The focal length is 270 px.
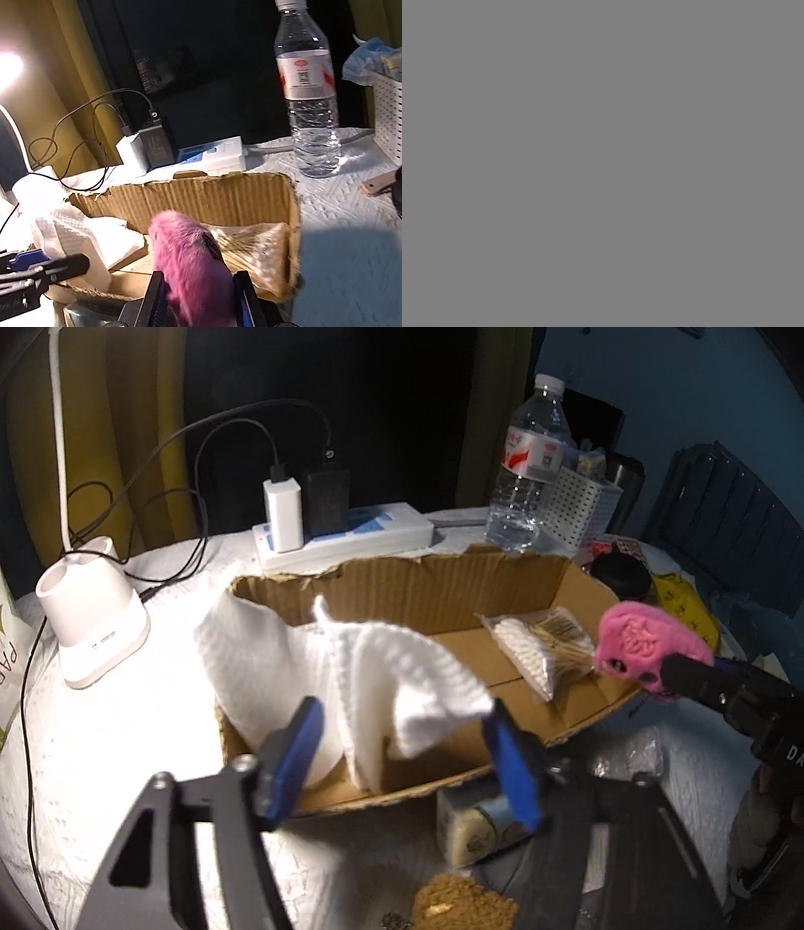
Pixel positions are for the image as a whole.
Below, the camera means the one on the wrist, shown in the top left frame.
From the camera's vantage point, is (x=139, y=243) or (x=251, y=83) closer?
(x=139, y=243)

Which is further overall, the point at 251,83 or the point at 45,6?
the point at 251,83

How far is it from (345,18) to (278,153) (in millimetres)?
635

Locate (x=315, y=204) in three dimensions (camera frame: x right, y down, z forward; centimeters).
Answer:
(12.8, 4.3, 27.6)

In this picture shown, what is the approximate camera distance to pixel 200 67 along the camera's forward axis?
779mm

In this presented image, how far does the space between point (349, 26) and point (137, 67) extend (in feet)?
2.221

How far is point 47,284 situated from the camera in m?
0.151

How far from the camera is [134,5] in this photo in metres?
0.674

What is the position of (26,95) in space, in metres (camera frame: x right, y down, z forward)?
(-0.383, -0.167, 0.495)

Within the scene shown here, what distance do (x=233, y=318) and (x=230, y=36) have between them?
79.3cm

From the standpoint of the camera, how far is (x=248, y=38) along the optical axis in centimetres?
75.1

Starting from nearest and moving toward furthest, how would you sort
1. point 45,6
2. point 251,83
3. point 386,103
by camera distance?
1. point 386,103
2. point 45,6
3. point 251,83

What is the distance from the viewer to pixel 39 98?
0.514 metres

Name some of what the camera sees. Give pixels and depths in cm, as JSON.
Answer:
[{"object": "pink fuzzy toy", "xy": [194, 270], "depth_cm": 10.1}]

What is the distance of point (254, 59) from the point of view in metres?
0.776

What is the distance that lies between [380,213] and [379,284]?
91mm

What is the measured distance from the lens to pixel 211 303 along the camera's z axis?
9.4cm

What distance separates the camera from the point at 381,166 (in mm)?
299
